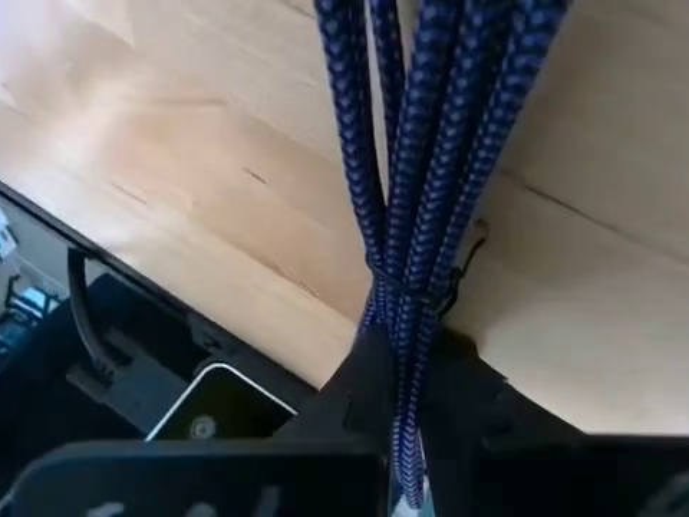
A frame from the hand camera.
(1) If I'm looking through this camera, how far away is the spot at <421, 349>? Measure in mm. Format: JSON
Solution: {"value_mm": 87}
(2) If I'm looking through this camera, how far away is the spot at <458, 221>? Measure in mm. Format: JSON
Solution: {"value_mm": 76}
(3) If I'm looking through this camera, how far away is the spot at <483, 392>? Measure in mm. Format: JSON
Solution: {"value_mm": 70}
(4) If I'm looking through this camera, how far away is the spot at <382, 371>? Measure in mm. Format: JSON
Solution: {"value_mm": 78}
